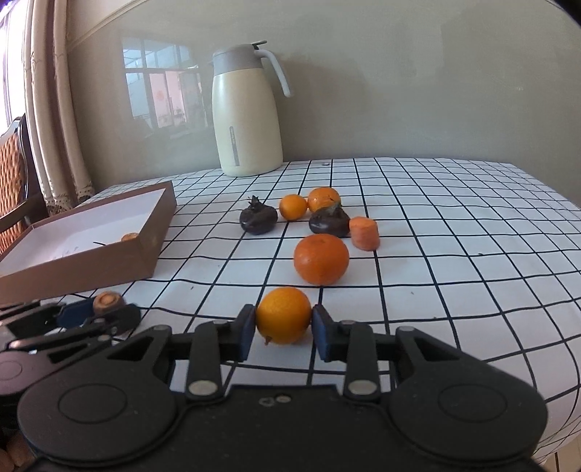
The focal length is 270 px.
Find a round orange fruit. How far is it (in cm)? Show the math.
Pixel: (293, 207)
Opposite edges: (280, 211), (306, 202)
Size in pixels = sqrt((306 - 280)^2 + (211 - 202)^2) = 28 px
Physical size ≈ 3.3 cm
Depth = focal length * physical size / size in pixels = 270 * 3.3 / 28 = 31.8 cm
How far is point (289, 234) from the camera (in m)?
0.298
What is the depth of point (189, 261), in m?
0.270
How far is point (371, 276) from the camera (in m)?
0.215
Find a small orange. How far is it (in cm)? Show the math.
Pixel: (321, 256)
Opposite edges: (293, 259), (349, 259)
Size in pixels = 349 - 293 = 56 px
Physical size ≈ 4.3 cm
Depth = focal length * physical size / size in pixels = 270 * 4.3 / 56 = 20.7 cm
